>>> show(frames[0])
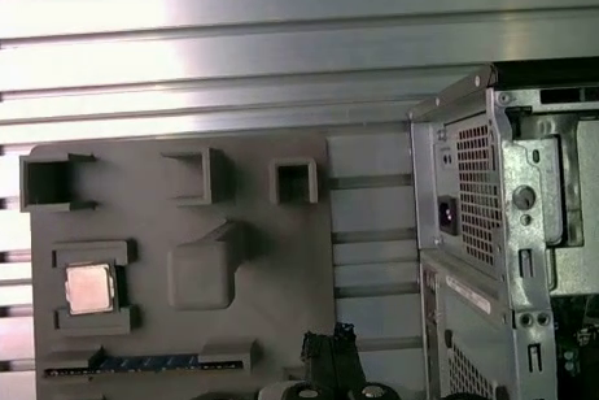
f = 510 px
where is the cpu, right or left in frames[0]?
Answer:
left
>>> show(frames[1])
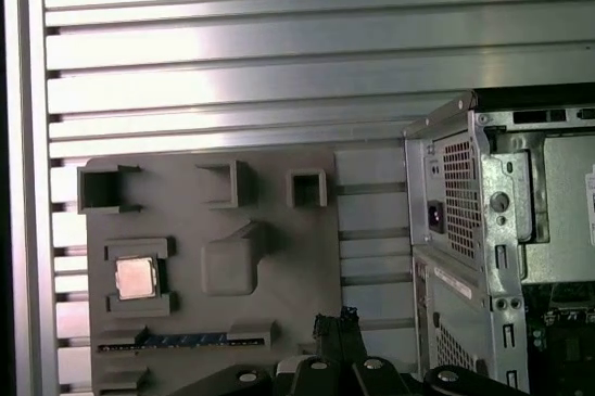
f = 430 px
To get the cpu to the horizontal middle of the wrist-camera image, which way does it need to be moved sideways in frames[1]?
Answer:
right
